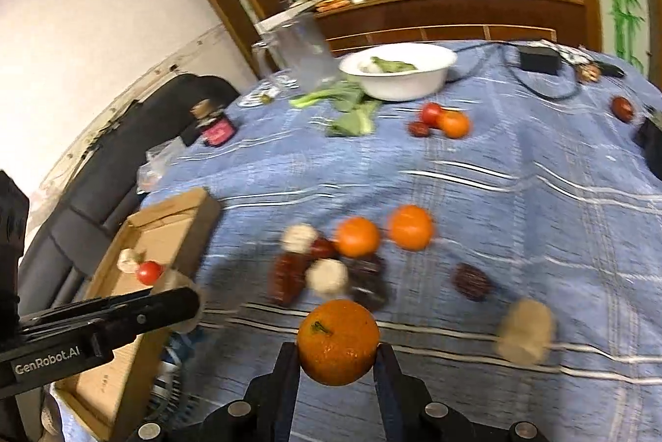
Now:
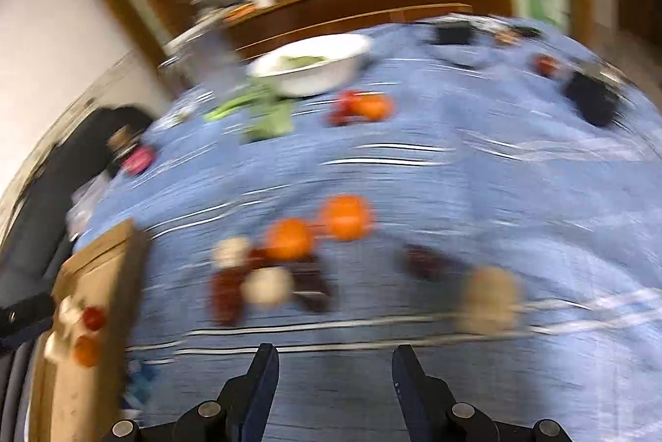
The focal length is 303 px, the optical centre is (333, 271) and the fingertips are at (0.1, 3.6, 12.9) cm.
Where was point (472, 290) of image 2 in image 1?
[512, 318]
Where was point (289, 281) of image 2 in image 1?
[347, 276]
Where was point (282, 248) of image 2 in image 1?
[348, 244]
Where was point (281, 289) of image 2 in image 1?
[339, 282]
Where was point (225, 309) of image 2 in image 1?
[284, 289]
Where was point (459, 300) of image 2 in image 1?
[498, 325]
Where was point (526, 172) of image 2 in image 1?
[584, 214]
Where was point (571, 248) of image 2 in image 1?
[611, 298]
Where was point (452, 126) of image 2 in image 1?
[523, 155]
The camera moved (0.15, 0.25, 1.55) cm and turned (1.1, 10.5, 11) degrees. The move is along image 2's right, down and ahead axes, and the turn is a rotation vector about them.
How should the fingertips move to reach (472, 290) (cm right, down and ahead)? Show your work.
In image 1: (512, 318)
Lens distortion: too large to triangulate
Estimated depth ≈ 16.9 cm
Right of the camera ≈ 8.4 cm
Down from the camera ≈ 1.1 cm
From the fingertips = (right, down, depth) - fingertips = (8.4, 1.1, 16.9) - (0.1, 3.6, 12.9) = (8.3, -2.5, 4.0) cm
Is that point where the fingertips would close? no
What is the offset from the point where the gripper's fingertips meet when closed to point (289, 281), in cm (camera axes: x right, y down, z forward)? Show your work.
In image 1: (347, 276)
Lens distortion: small
Without the rotation = (347, 276) rotated by (-1.1, -10.5, -11) degrees = (293, 284)
Parallax in x = 293 - 289 = 4 px, too small to triangulate
Estimated depth ≈ 20.0 cm
Right of the camera = (x - centre x) * depth / focal length = (289 - 333) * 20.0 / 303 = -2.9 cm
Down from the camera = (y - centre y) * depth / focal length = (281 - 271) * 20.0 / 303 = 0.7 cm
From the fingertips = (right, down, depth) - fingertips = (-2.9, 0.7, 20.0) - (0.1, 3.6, 12.9) = (-3.0, -2.9, 7.1) cm
Is that point where the fingertips would close? no
